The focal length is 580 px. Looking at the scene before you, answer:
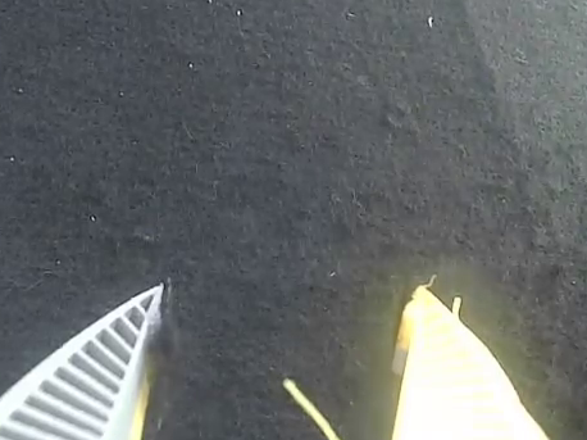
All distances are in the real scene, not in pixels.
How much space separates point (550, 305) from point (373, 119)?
0.329 feet

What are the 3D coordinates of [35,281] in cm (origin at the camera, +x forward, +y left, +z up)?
(17.2, 7.9, -1.9)

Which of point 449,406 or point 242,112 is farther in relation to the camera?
point 242,112

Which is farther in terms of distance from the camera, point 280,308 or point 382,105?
point 382,105

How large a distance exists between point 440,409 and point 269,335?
0.322ft

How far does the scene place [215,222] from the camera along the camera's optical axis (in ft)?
0.66

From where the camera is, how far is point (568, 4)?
339 mm

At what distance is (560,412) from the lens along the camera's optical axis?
21.7 centimetres

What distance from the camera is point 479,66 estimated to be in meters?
0.29

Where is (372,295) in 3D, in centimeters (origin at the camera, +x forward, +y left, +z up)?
(21.2, -2.8, -2.7)

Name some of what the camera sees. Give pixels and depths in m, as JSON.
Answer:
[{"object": "black bench", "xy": [222, 72], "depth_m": 0.232}]

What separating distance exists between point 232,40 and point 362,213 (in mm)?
90

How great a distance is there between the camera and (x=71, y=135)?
197mm

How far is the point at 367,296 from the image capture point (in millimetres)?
211

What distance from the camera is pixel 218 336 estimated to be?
7.29 inches

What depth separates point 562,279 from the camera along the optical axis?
0.808 ft

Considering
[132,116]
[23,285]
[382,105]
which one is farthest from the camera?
[382,105]

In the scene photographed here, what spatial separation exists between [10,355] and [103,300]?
0.03 m
